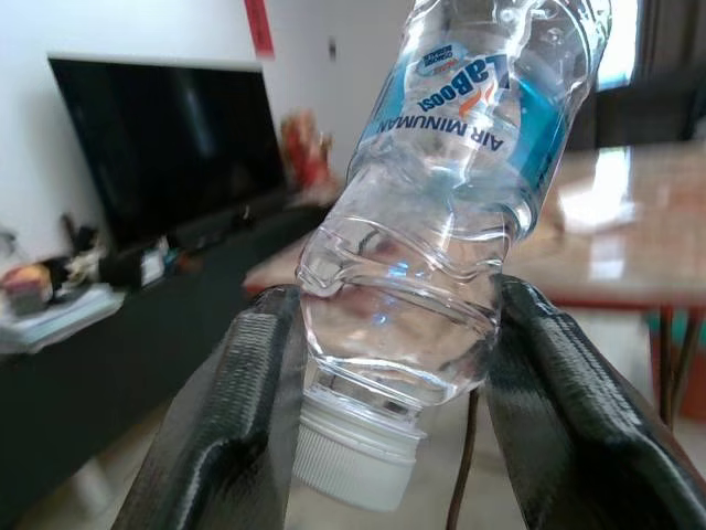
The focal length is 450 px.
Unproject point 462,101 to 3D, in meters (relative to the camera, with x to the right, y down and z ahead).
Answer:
(0.024, -0.035, 0.099)

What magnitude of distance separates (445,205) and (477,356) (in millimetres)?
32

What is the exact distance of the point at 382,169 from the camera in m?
0.105

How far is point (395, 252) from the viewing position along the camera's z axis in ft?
0.314

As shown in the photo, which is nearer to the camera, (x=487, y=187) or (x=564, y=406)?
(x=564, y=406)

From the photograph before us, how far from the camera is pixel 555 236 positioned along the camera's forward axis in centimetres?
60.6

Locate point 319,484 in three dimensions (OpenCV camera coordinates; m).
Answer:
(-0.007, 0.044, 0.087)

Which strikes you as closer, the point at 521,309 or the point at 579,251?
the point at 521,309

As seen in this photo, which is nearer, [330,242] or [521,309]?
[521,309]

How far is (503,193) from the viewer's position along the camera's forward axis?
0.099 metres

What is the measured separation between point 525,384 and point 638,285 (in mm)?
448

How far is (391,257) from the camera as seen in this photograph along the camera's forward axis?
0.313ft

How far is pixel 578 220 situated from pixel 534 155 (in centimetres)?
63.2

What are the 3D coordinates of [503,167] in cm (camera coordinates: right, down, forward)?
(3.3, -2.0, 9.9)

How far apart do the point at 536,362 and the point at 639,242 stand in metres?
0.575

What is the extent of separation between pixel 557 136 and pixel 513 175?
1.7 centimetres

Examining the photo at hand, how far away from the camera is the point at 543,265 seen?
0.528m

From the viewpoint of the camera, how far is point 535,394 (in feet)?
0.225

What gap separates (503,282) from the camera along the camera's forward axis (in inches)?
3.85

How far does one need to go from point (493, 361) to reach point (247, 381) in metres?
0.053

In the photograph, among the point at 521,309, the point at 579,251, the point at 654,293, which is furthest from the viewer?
the point at 579,251

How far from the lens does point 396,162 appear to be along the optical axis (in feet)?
0.339

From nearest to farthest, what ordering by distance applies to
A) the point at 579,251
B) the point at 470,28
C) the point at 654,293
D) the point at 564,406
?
the point at 564,406, the point at 470,28, the point at 654,293, the point at 579,251
